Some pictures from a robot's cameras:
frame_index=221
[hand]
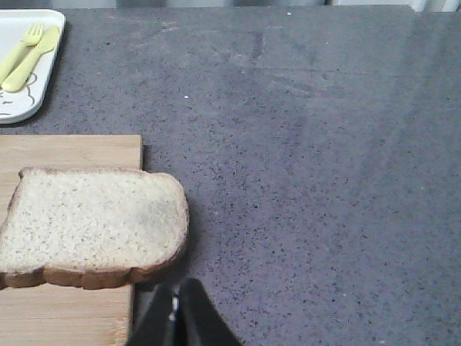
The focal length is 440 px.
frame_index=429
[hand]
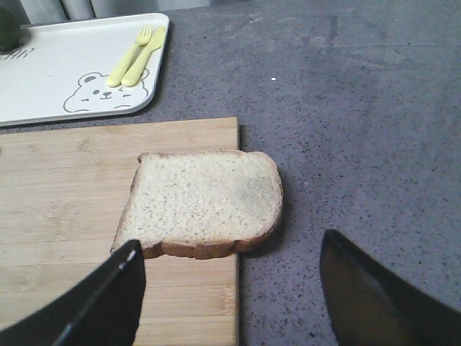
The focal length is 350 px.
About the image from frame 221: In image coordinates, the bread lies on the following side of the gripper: left.
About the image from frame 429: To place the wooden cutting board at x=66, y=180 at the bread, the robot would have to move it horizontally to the right in the image.
